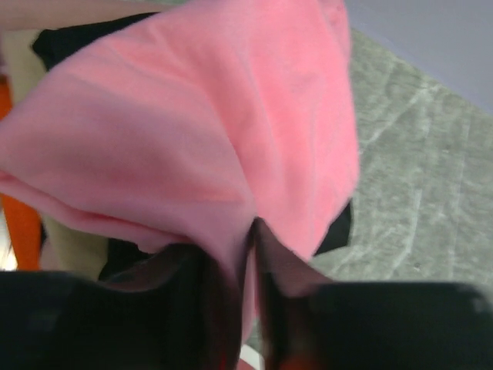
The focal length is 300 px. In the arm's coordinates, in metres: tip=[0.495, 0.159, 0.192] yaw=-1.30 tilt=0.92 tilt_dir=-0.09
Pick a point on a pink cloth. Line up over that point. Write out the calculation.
Pink cloth: at (192, 131)
Where the gripper would land: (233, 222)
Gap right in the picture ≈ -0.022 m
Gap up in the picture ≈ 0.043 m
Picture right, in the arm's axes = (cos(yaw), sin(yaw)) = (cos(-1.30), sin(-1.30)) = (0.267, -0.964)
Picture up, in the arm's axes = (-sin(yaw), cos(yaw)) = (0.964, 0.267)
Move = gap right · picture right + gap up · picture up = -0.022 · (0.267, -0.964) + 0.043 · (0.964, 0.267) = (0.036, 0.033) m
New position = tip + move = (0.495, 0.159) + (0.036, 0.033) = (0.531, 0.192) m
Distance to move = √(0.036² + 0.033²) = 0.049 m
Lined up before the move (within 0.02 m)? 0.049 ≥ 0.02, so no
